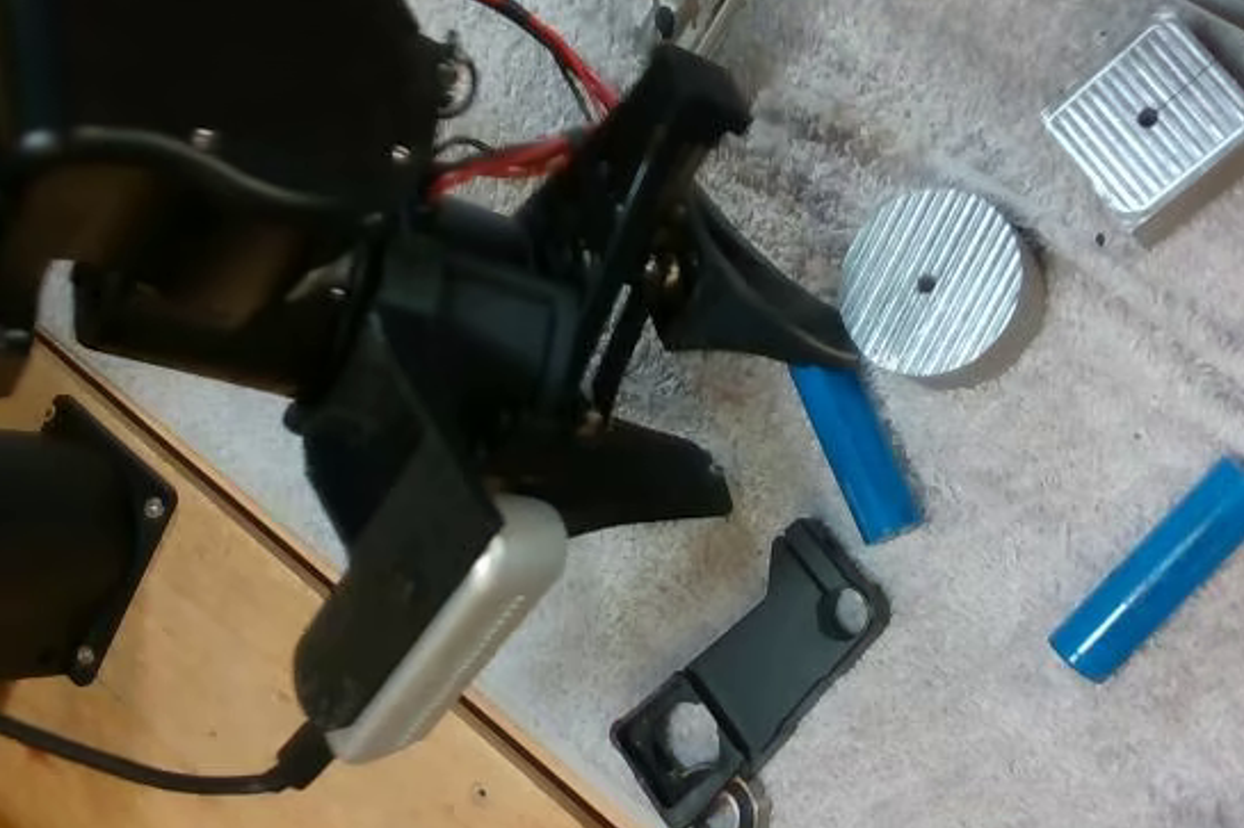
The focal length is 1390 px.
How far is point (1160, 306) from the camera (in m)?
0.365
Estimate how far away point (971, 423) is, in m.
0.390
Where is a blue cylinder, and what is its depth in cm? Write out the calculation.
Pixel: (1231, 500)
Opposite edges: (1140, 545), (1190, 595)
Span in pixels = √((1190 − 1140)² + (595 − 545)²) = 71 px
Real span ≈ 1.7 cm
Distance from the camera = focal length × real span ÷ span in pixels = 1390 × 1.7 ÷ 71 = 33.3 cm
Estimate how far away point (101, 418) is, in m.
0.563
